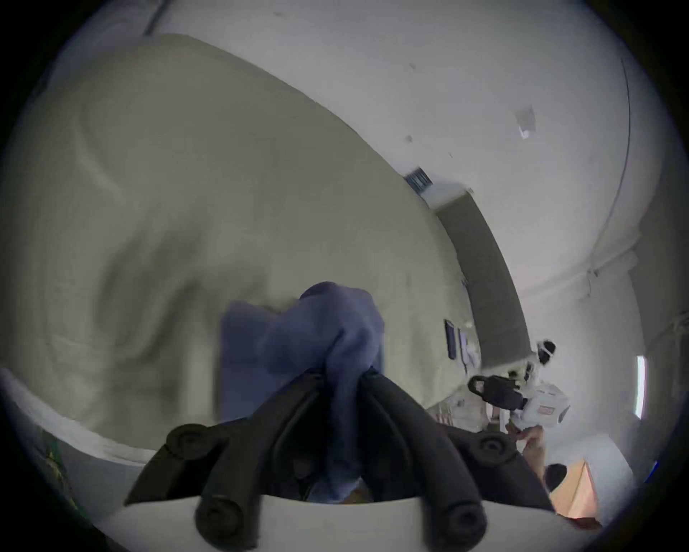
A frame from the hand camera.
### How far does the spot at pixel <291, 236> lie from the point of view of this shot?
31 centimetres.

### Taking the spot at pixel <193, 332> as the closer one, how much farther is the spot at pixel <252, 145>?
15 centimetres.

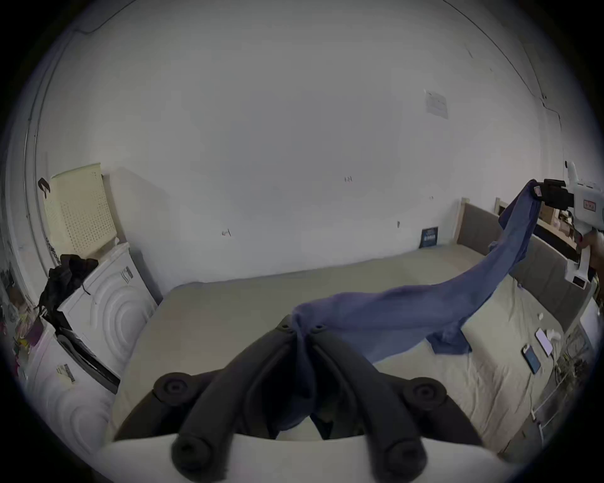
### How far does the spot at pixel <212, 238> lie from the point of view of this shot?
86 centimetres.

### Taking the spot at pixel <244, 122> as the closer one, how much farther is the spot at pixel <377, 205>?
26 centimetres.

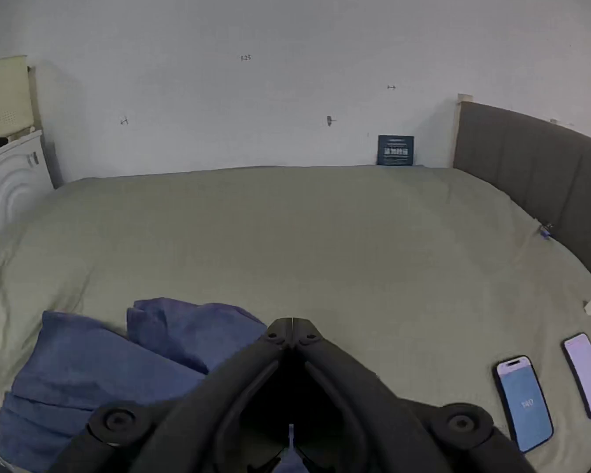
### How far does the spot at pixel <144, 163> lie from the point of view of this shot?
106 centimetres.

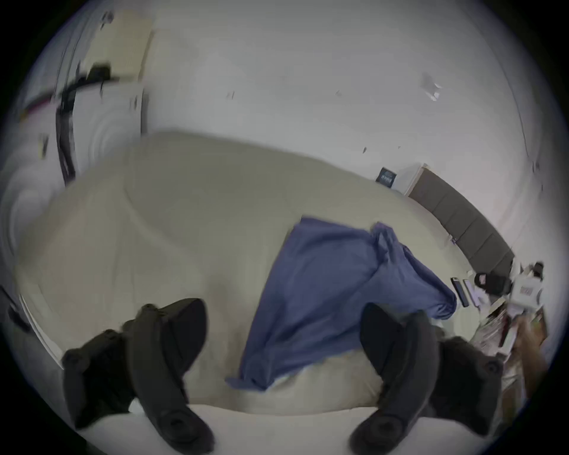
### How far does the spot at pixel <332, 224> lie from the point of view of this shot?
41 centimetres.

